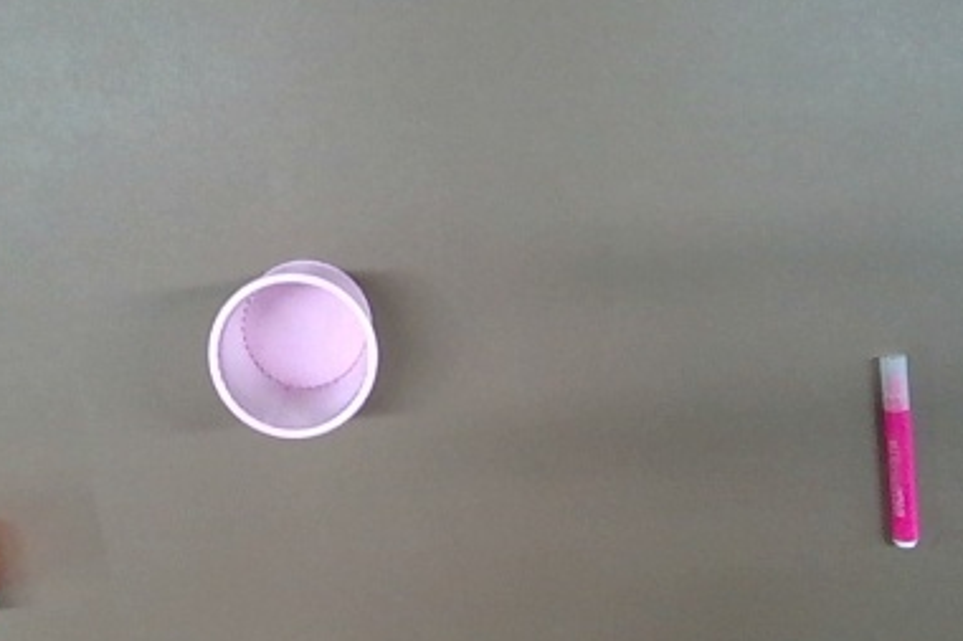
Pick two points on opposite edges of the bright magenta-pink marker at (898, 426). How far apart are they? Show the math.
True size ≈ 12.7 cm
Endpoints: (894, 355), (905, 545)
Size in pixels = √((905 - 894)² + (545 - 355)²) = 190 px
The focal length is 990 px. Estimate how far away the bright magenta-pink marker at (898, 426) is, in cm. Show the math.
Distance from the camera = focal length · true size / size in pixels = 990 · 12.7 / 190 = 66.2 cm
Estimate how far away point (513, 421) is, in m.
0.627
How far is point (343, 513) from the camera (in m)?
0.644
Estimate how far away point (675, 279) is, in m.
0.602
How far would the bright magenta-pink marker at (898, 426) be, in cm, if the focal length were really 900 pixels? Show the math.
Distance from the camera = focal length · true size / size in pixels = 900 · 12.7 / 190 = 60.2 cm
